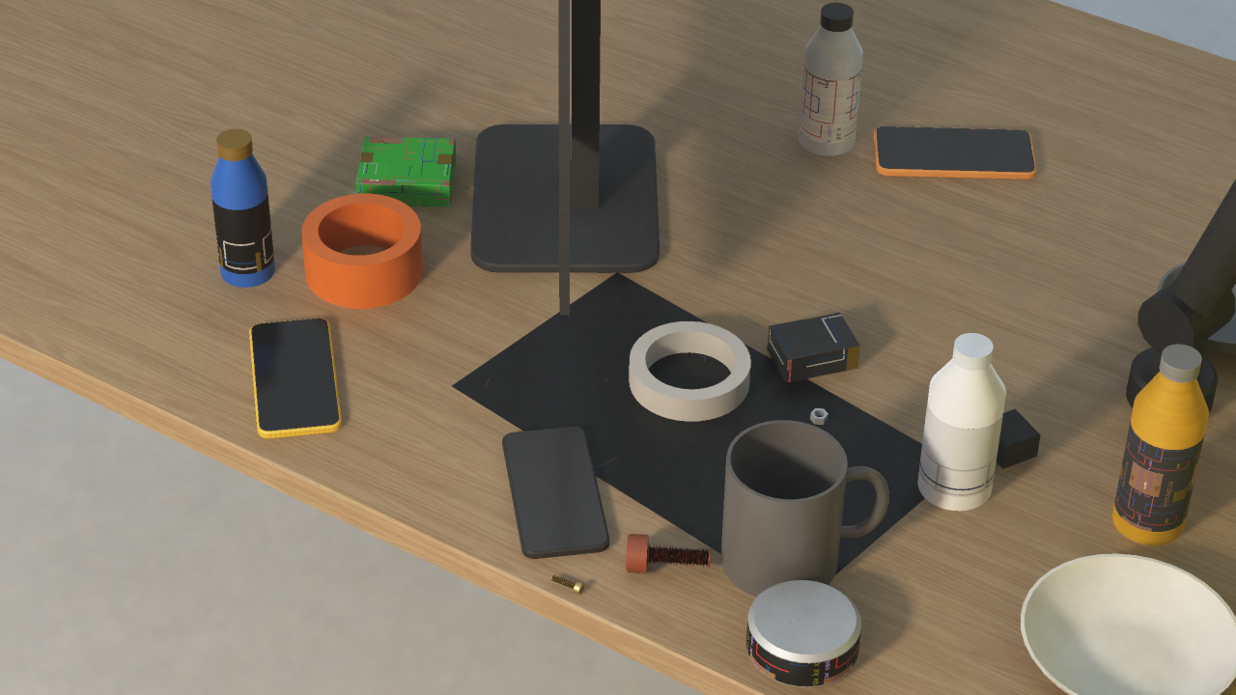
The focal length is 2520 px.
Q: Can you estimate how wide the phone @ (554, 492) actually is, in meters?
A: 0.07
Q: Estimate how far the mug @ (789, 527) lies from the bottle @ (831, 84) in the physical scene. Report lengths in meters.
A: 0.59
